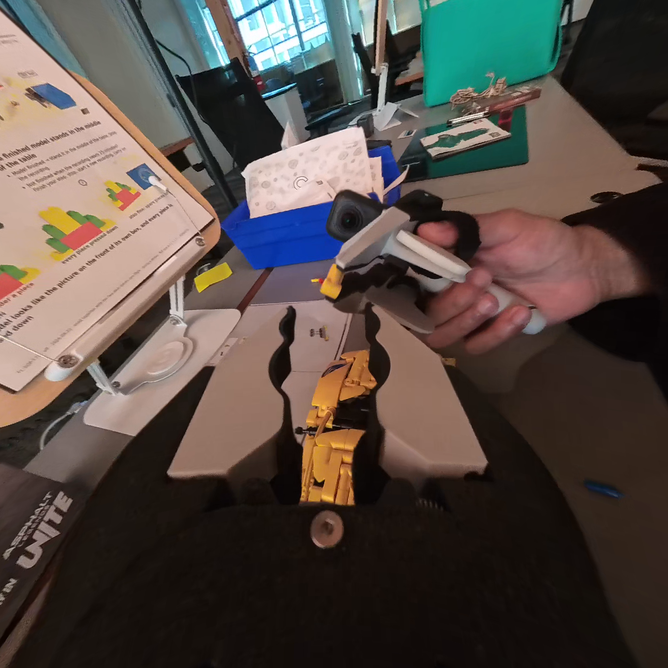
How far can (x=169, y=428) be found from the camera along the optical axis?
0.072 metres

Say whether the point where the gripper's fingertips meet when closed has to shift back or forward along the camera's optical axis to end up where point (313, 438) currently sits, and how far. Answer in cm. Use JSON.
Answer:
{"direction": "forward", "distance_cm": 8.0}

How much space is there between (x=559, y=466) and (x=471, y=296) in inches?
5.59

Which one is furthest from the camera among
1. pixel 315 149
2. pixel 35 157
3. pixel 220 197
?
pixel 220 197

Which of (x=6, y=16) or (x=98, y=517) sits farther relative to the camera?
(x=6, y=16)

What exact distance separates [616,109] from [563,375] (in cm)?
109.6

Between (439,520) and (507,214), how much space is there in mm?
192

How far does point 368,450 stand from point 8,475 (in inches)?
12.37

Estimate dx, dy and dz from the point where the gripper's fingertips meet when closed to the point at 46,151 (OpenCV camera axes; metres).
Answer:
(-0.283, -0.166, 0.124)

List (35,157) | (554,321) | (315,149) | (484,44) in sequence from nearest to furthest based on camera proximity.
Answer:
(554,321) → (35,157) → (315,149) → (484,44)

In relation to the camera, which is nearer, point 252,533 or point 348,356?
point 252,533

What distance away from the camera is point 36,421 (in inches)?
59.54

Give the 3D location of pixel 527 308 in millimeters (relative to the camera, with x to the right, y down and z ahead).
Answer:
(127, -17, 184)

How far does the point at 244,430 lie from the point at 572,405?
26.9cm

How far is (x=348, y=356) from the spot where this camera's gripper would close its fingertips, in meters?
0.140

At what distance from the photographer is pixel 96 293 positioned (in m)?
0.276

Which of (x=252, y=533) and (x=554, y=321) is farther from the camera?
(x=554, y=321)

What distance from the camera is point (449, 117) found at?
0.911 m

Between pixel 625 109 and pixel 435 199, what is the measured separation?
1.129m

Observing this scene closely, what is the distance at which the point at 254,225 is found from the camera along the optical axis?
473 millimetres

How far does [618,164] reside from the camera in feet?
1.467

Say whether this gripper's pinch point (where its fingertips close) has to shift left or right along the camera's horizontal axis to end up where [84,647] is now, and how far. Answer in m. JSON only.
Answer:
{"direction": "left", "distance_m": 0.034}

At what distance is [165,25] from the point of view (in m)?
3.863

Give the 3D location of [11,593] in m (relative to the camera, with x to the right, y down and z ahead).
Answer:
(-0.271, 0.218, 0.236)

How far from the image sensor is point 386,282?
0.192 m

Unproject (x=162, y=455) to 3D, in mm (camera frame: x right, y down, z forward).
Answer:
(-40, 29, 66)

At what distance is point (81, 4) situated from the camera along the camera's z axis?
3.022 m
